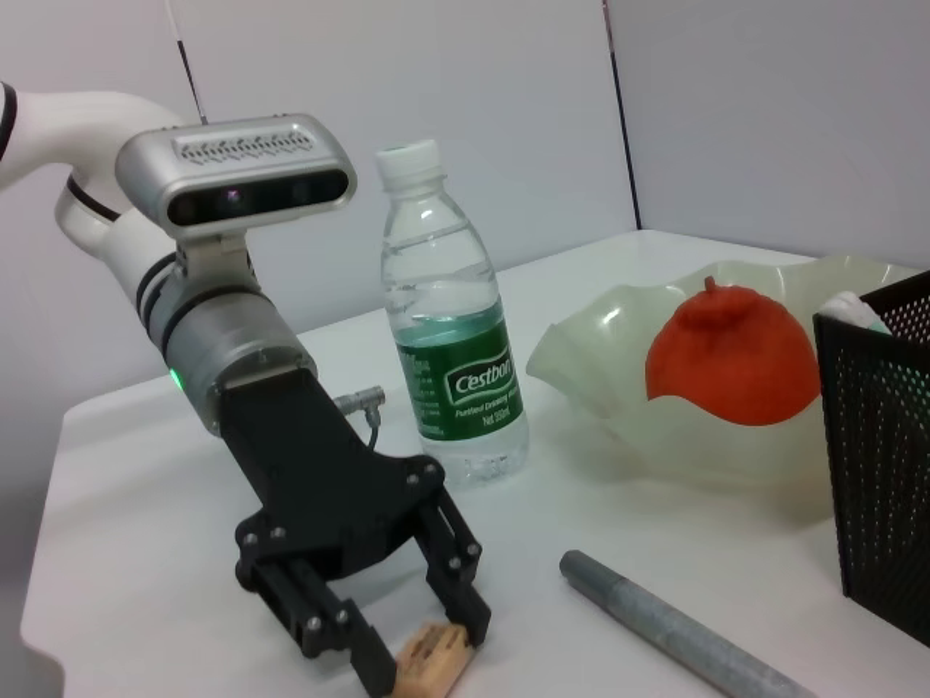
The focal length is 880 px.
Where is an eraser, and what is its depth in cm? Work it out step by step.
Location: (438, 653)
Endpoints: (397, 660), (470, 660)
Span in pixels = 470 - 397 = 73 px
Physical span ≈ 2.7 cm
Distance = focal length × physical span / span in pixels = 880 × 2.7 / 73 = 32.5 cm
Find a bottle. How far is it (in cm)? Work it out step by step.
Location: (438, 272)
Endpoints: (406, 146), (485, 480)
Span in pixels = √((485 - 406)² + (480 - 146)²) = 343 px
Physical span ≈ 17.5 cm
Distance = focal length × physical span / span in pixels = 880 × 17.5 / 343 = 44.9 cm
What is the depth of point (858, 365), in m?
0.276
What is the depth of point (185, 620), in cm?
40.3
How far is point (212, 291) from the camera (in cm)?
40.1
